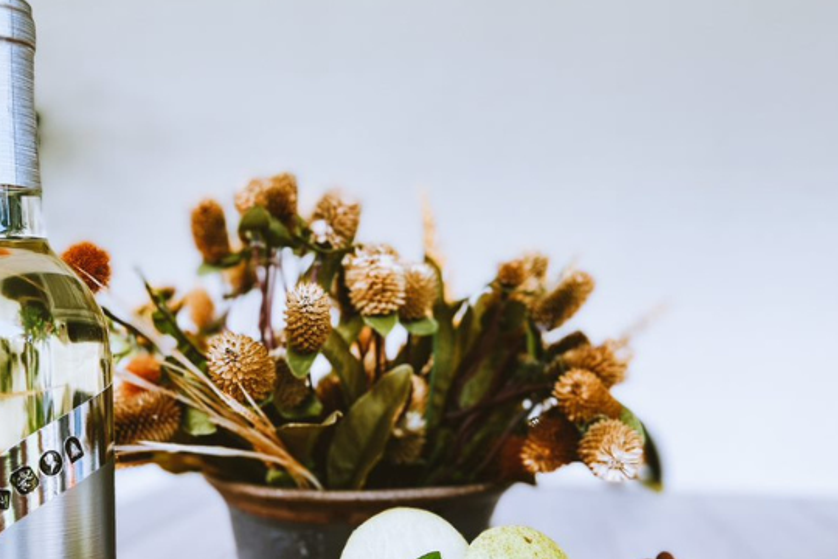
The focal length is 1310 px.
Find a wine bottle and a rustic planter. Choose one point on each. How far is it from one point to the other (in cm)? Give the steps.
Wine bottle: pixel (5, 514), depth ≈ 42.4 cm
Rustic planter: pixel (331, 520), depth ≈ 53.2 cm
Difference across the image ≈ 11.1 cm
Depth difference = 53.2 - 42.4 = 10.8 cm
Distance = sqrt(difference across the image^2 + depth difference^2) = sqrt(11.1^2 + 10.8^2) = 15.5 cm
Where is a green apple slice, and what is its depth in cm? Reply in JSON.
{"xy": [399, 555], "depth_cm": 45.1}
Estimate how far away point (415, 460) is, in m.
0.56
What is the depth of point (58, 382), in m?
0.44
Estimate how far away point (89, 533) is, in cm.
44.2
